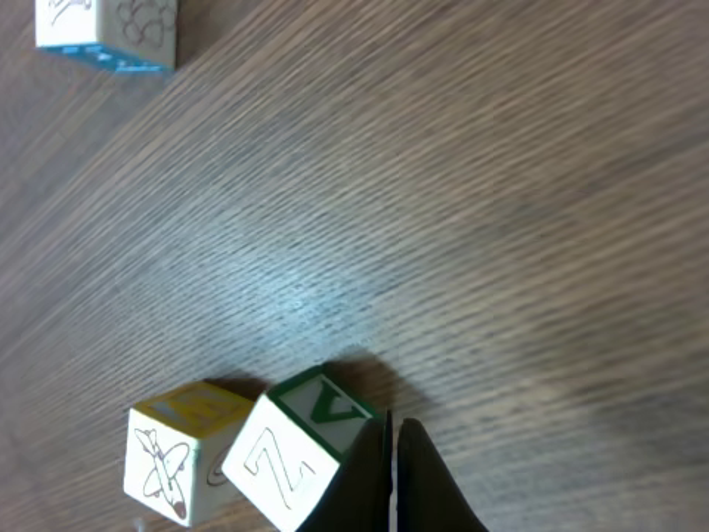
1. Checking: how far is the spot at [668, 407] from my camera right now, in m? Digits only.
0.111
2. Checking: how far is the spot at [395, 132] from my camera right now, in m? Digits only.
0.139
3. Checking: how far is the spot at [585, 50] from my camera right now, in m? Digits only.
0.113
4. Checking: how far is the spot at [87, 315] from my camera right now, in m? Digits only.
0.210
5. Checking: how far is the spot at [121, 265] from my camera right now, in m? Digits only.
0.198
